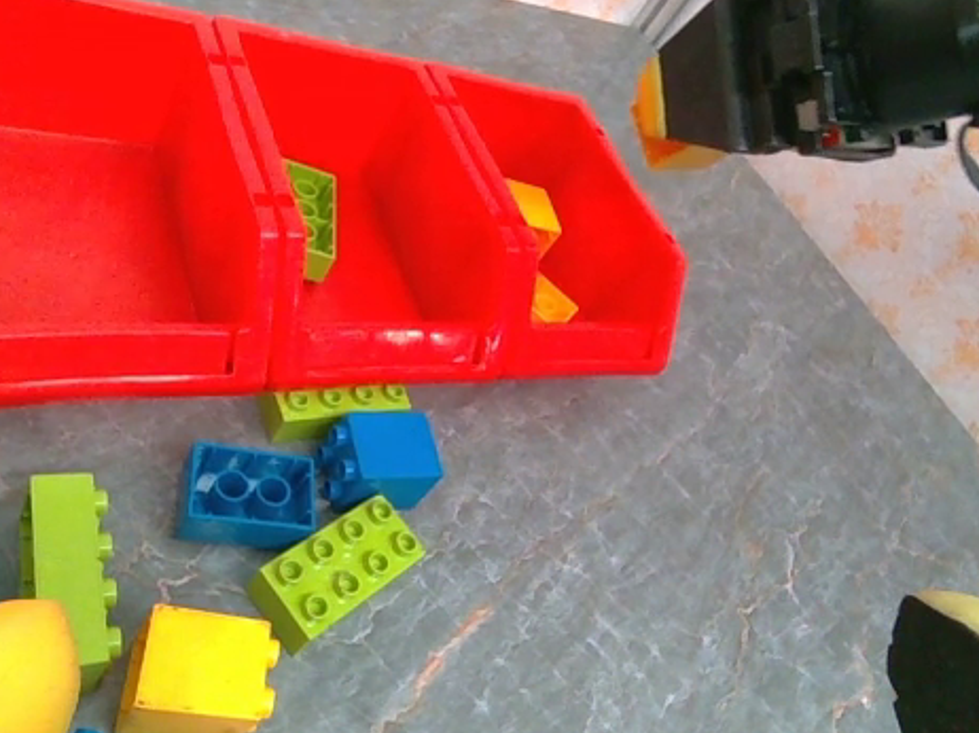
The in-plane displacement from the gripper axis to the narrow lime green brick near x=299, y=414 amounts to 75 millimeters to the left and 112 millimeters down.
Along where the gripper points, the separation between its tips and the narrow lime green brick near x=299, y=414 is 230 millimeters.
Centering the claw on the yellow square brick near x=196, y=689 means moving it 86 millimeters to the left and 137 millimeters down.
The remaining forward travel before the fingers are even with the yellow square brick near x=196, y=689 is 110 millimeters.
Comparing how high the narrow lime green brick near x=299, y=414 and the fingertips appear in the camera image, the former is higher.
